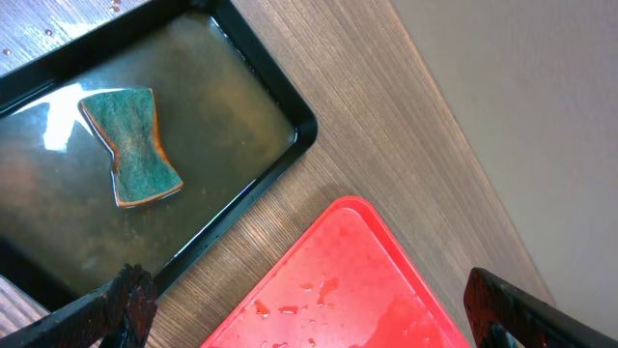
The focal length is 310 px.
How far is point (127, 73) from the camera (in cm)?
27.8
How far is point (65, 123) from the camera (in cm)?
25.3
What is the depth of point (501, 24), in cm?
38.5
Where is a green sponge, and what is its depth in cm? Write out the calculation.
Pixel: (130, 145)
Edges: (112, 91), (148, 201)
Span in the image = √((148 - 112)² + (201 - 91)²) = 116 px
True span ≈ 9.1 cm
Depth = focal length · true span / span in the image = 310 · 9.1 / 116 = 24.3 cm
